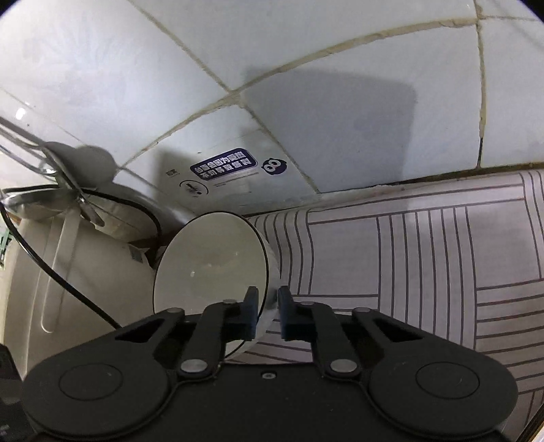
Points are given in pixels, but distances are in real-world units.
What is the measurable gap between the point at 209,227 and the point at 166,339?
0.12 metres

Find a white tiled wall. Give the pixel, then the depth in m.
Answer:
[306,51], 0.106 m

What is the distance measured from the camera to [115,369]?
0.05 metres

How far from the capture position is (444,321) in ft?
0.42

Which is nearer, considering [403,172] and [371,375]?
[371,375]

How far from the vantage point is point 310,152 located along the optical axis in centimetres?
18.1

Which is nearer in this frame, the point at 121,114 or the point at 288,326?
the point at 288,326

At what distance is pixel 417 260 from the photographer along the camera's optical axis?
0.507 feet

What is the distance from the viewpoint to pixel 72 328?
182 mm

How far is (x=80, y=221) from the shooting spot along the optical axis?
0.730ft

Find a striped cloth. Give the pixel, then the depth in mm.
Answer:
(424, 255), 152 mm

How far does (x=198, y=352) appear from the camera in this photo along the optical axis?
6.2cm

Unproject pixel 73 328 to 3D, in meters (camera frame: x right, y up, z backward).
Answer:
(-0.190, -0.091, -0.183)

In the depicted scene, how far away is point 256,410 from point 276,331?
0.519 feet

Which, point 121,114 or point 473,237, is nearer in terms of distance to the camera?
point 473,237

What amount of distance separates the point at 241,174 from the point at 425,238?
15.7 cm

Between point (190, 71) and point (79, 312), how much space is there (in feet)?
0.76

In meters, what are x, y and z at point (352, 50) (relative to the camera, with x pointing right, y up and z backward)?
(0.044, 0.096, -0.101)

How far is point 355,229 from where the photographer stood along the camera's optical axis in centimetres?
19.1
